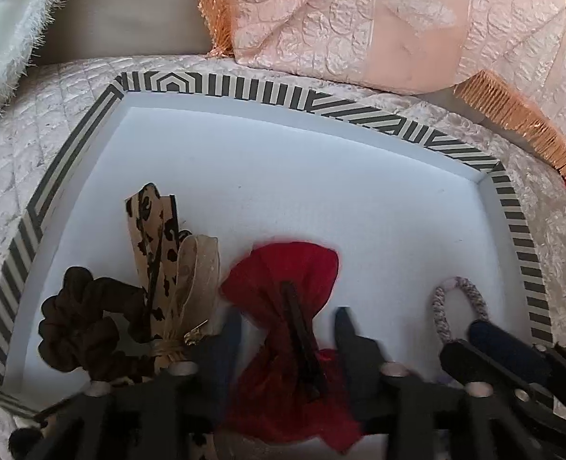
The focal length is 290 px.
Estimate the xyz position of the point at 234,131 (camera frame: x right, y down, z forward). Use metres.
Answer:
(-0.035, -0.071, 0.201)

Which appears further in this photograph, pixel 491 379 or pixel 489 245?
pixel 489 245

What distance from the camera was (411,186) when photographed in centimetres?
20.7

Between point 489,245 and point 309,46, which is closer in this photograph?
point 489,245

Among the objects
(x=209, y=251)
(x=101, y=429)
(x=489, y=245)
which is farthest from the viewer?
(x=489, y=245)

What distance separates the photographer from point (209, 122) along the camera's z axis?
0.20 metres

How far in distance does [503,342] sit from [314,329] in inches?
4.06

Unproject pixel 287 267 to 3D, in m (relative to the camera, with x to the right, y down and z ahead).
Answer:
(0.002, 0.018, 0.139)

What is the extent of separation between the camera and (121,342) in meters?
0.11

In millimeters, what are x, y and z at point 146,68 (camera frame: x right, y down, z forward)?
(-150, -181, 261)

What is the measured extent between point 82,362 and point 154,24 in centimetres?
35.5

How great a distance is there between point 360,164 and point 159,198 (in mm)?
144

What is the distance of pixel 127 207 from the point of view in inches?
4.86

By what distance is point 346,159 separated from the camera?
0.21 metres

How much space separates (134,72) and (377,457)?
0.29 m

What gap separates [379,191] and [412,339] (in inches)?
4.04

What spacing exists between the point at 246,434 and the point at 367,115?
0.696 feet

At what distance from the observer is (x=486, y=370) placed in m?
0.10

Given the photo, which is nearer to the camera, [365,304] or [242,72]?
[365,304]

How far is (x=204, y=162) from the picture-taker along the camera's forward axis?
183mm

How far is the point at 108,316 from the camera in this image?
108 millimetres

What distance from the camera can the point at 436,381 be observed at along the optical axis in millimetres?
136

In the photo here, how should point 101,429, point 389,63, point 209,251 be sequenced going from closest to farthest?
point 101,429
point 209,251
point 389,63
